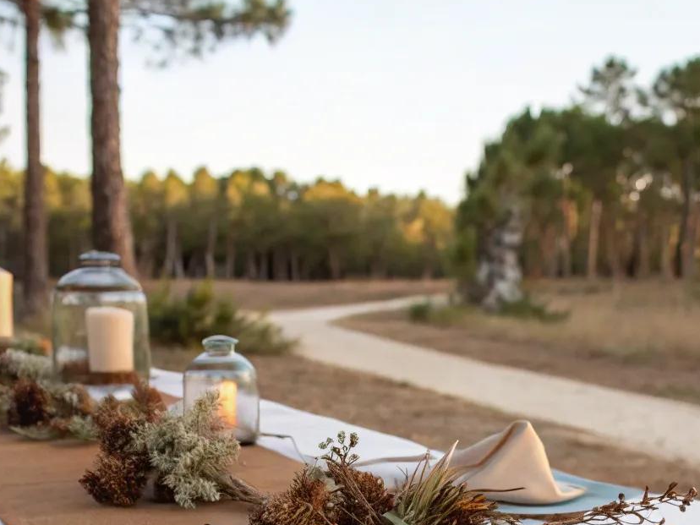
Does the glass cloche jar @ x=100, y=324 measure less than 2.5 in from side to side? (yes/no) no
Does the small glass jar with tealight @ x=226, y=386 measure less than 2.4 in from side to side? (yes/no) no
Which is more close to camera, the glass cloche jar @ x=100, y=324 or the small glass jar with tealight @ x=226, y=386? the small glass jar with tealight
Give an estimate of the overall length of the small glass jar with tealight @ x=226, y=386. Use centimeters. about 14.6 cm
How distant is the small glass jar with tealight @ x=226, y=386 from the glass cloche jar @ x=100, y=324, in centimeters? about 46.0 cm
